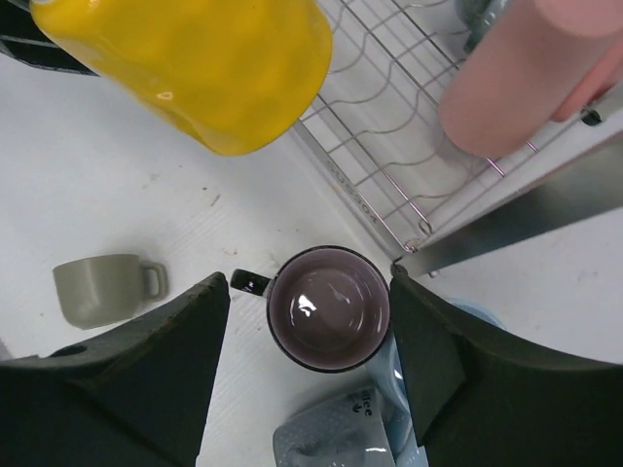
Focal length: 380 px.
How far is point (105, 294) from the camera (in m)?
0.30
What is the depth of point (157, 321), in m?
0.09
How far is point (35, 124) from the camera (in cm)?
39.1
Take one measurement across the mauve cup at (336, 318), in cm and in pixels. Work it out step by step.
Physical size ≈ 8.8 cm
Edge pixels: (290, 259), (368, 359)
Size in pixels = √((368 - 290)² + (359 - 259)²) = 127 px
